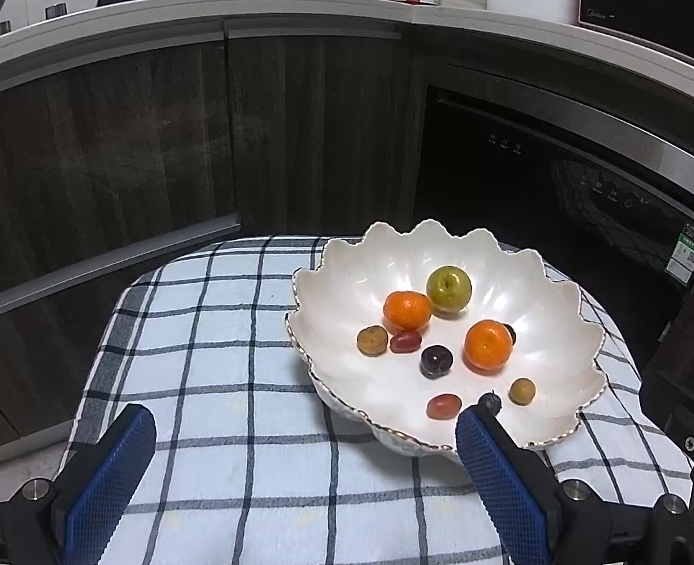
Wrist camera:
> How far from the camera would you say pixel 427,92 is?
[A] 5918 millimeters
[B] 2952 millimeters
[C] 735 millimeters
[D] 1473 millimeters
C
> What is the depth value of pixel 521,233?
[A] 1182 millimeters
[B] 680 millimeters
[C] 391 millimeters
B
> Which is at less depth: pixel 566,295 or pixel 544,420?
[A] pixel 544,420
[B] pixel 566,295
A
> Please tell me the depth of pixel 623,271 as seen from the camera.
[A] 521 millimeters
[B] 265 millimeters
A
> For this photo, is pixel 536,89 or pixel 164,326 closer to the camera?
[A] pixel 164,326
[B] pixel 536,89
A
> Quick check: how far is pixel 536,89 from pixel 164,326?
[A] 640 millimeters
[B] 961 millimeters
A
